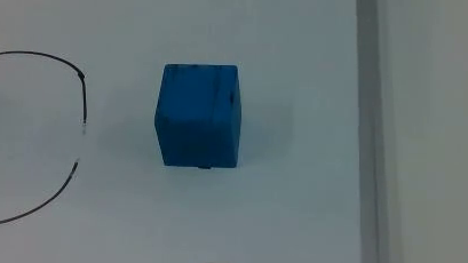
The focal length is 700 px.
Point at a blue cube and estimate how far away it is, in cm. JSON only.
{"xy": [199, 102], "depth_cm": 43.7}
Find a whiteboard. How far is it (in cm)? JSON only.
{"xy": [34, 182], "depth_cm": 46.8}
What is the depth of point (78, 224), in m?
0.446
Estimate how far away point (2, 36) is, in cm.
56.3
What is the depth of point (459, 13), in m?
0.562
